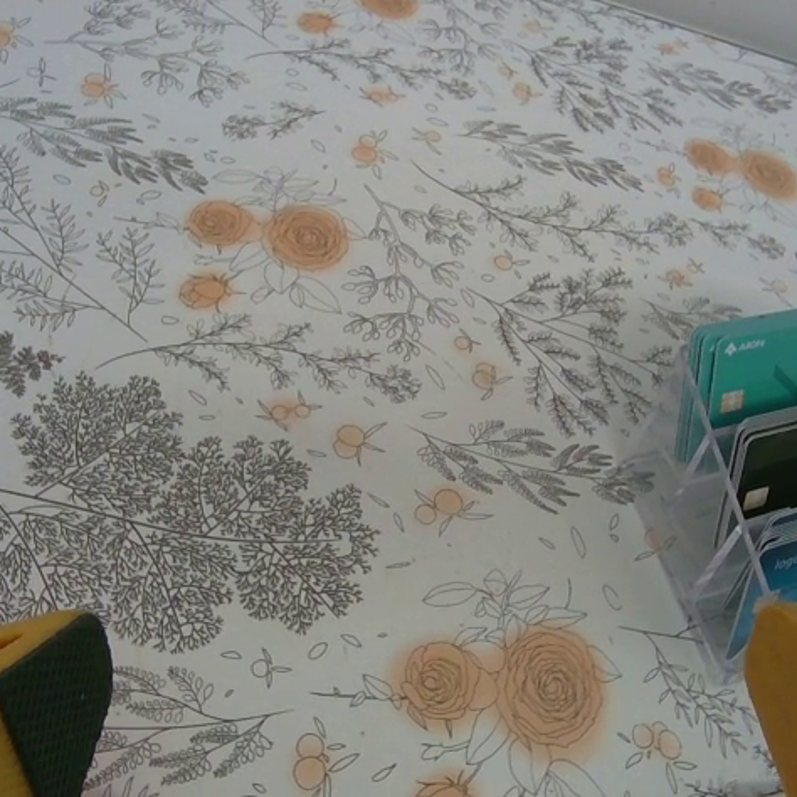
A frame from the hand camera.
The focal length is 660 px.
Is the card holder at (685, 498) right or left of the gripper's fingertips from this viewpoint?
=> right
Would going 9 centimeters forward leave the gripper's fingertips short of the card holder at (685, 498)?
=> yes
